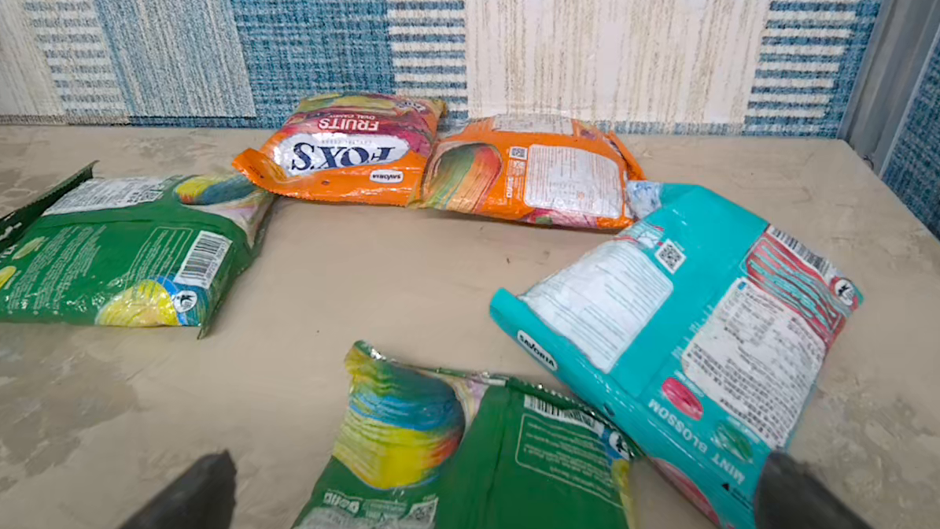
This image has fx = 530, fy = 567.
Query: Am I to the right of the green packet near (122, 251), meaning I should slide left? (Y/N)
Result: Y.
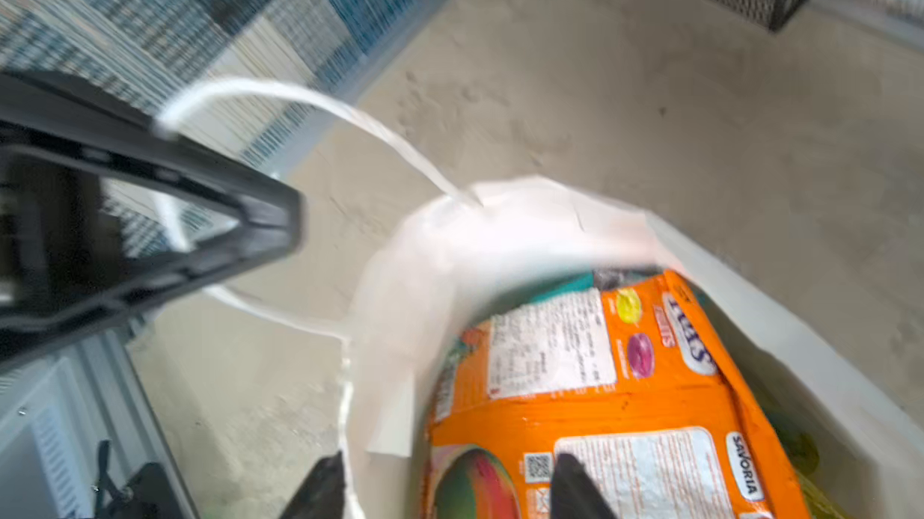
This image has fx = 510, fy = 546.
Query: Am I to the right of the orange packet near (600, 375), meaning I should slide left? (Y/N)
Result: N.
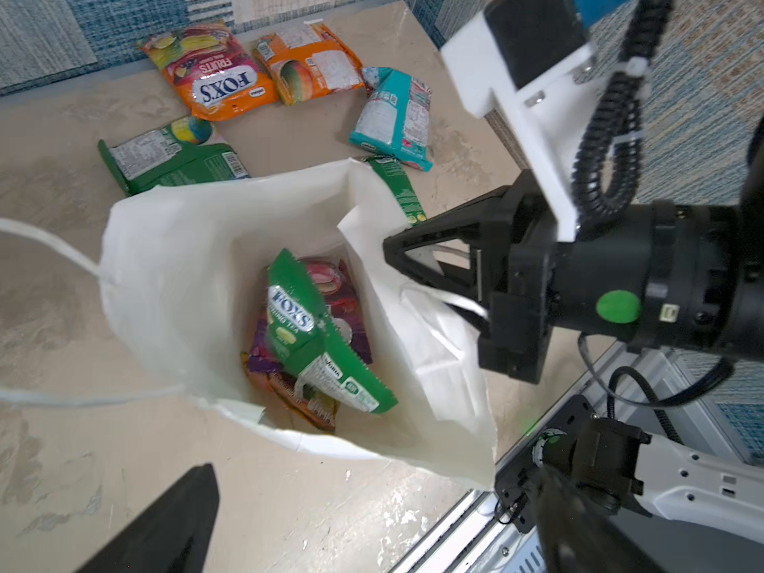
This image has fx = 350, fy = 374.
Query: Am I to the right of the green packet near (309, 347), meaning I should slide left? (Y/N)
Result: Y.
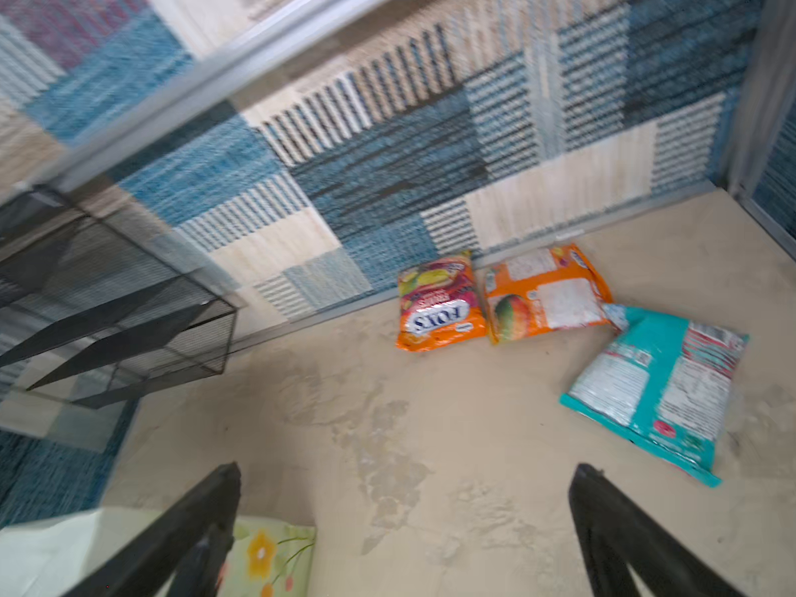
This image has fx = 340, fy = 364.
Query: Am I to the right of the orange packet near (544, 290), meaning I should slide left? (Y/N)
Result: N.
